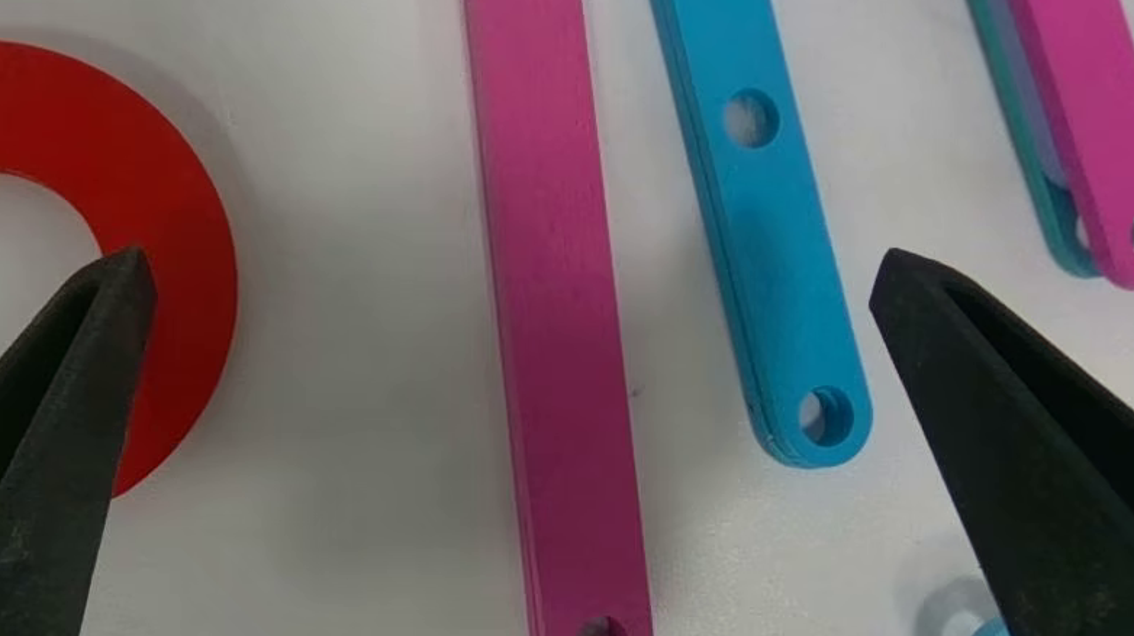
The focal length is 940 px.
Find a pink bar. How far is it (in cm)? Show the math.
Location: (556, 283)
Opposite edges: (493, 295), (614, 282)
Span in the image = sqrt((614 - 493)^2 + (295 - 282)^2) = 122 px
Physical span: about 2.0 cm
Depth = focal length * physical span / span in the image = 940 * 2.0 / 122 = 15.4 cm
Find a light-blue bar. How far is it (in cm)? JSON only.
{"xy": [743, 141], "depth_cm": 16.4}
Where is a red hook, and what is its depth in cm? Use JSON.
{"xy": [112, 155], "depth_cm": 13.5}
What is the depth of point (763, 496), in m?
0.161
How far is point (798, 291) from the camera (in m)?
0.158
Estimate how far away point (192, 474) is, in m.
0.140
